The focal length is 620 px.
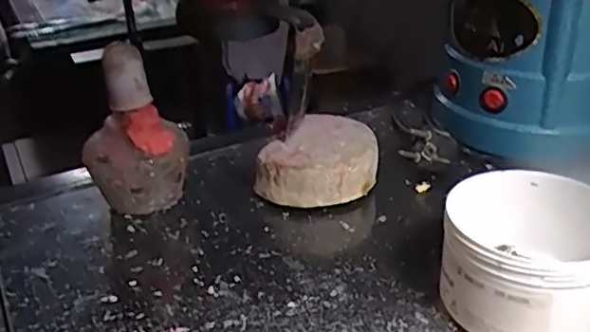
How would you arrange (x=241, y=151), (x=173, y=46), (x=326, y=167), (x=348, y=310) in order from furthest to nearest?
(x=173, y=46)
(x=241, y=151)
(x=326, y=167)
(x=348, y=310)

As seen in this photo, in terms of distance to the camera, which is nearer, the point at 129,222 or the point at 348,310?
the point at 348,310

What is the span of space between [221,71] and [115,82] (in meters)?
0.513

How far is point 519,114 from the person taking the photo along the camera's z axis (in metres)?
0.486

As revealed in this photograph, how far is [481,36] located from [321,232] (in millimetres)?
198

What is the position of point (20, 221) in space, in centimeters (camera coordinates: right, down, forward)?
(-20.5, 4.1, 46.4)

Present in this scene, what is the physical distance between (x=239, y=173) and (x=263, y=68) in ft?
1.599

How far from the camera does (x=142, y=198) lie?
0.458m

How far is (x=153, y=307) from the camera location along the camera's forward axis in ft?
1.202

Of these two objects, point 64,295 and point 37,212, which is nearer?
point 64,295

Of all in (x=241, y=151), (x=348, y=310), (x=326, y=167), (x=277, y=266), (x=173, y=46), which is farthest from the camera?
(x=173, y=46)

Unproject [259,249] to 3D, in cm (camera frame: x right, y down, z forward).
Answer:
(-2.4, 5.5, 41.5)

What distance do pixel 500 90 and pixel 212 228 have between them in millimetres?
247

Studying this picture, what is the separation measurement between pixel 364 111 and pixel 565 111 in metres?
0.197

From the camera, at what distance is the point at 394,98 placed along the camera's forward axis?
2.123 feet

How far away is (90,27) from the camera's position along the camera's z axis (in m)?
1.052

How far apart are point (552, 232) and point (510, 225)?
2.7 cm

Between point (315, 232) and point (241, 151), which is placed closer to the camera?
point (315, 232)

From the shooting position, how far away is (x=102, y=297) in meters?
0.376

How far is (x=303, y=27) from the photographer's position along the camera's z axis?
437 millimetres

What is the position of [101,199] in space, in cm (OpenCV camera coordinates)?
(-15.3, 2.7, 49.2)

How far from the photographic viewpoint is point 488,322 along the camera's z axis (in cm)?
31.9

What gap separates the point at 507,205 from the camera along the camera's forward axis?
369 millimetres
